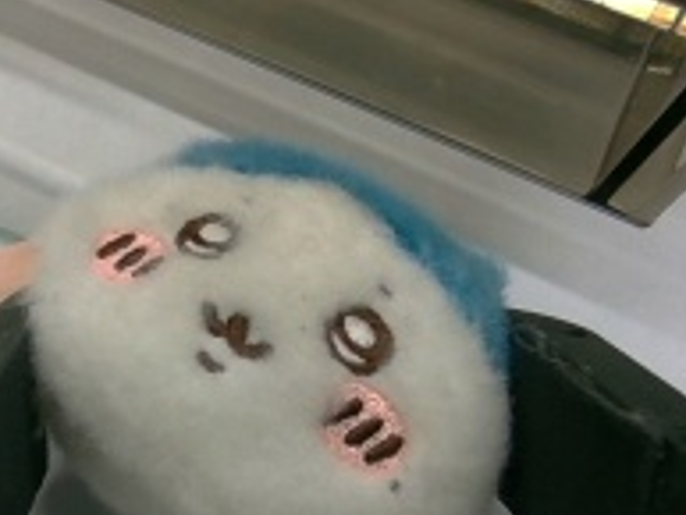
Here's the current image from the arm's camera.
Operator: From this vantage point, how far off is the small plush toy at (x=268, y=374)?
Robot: 73 millimetres
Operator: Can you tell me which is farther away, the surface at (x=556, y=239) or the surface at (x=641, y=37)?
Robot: the surface at (x=556, y=239)
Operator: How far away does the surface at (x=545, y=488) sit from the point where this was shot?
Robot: 84 millimetres
